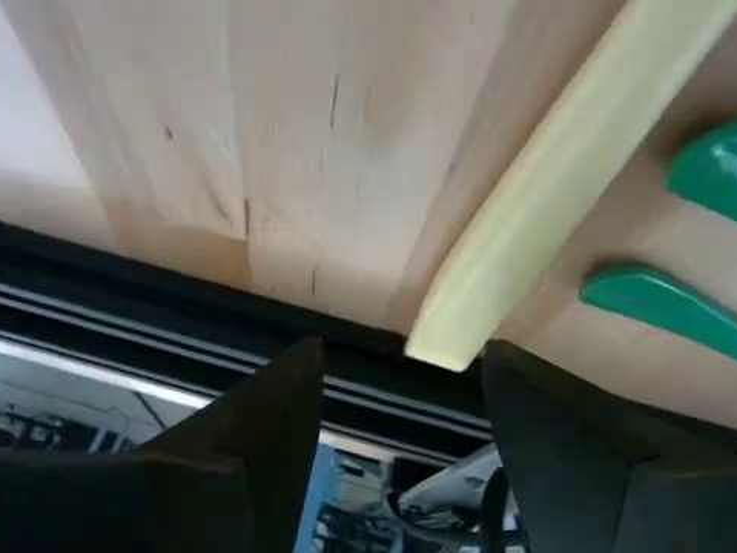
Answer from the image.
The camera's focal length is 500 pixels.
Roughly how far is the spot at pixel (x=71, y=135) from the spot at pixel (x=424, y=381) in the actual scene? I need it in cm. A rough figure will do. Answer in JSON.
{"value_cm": 12}
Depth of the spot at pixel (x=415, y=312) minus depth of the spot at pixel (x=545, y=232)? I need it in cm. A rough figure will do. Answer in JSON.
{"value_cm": 5}
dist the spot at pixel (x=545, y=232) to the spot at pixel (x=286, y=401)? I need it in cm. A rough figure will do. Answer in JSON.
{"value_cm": 6}
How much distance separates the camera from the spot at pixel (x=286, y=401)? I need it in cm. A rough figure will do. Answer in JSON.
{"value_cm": 7}
